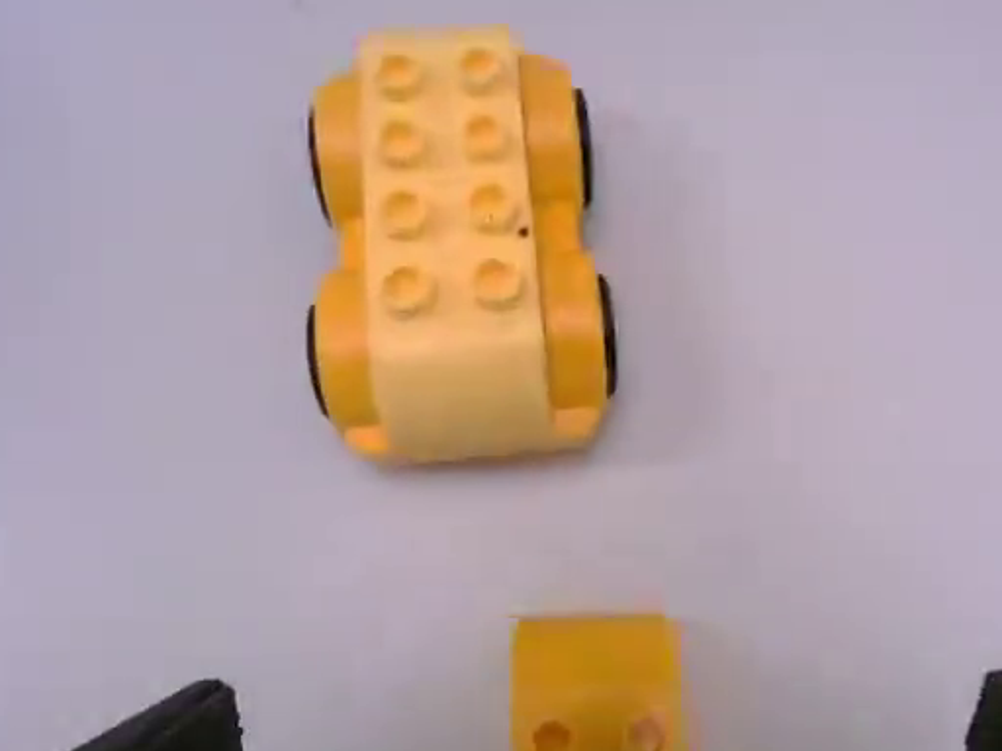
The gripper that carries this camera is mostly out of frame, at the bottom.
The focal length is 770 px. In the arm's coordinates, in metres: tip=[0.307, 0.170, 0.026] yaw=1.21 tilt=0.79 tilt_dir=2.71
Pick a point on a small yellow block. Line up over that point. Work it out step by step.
Small yellow block: pixel (599, 675)
Where the gripper would land: (596, 716)
Gap right in the image: about 0.000 m
Gap up in the image: about 0.008 m
Image right, in the arm's axes = (cos(yaw), sin(yaw)) = (cos(1.21), sin(1.21)) = (0.353, 0.936)
Image up, in the arm's axes = (-sin(yaw), cos(yaw)) = (-0.936, 0.353)
Move = gap right * image right + gap up * image up = 0.000 * (0.353, 0.936) + 0.008 * (-0.936, 0.353) = (-0.007, 0.003) m
New position = tip + move = (0.307, 0.170) + (-0.007, 0.003) = (0.300, 0.173) m
Length of the move = sqrt((-0.007)^2 + 0.003^2) = 0.008 m
Lined up to begin with (within 0.02 m)? 0.008 < 0.02, so yes
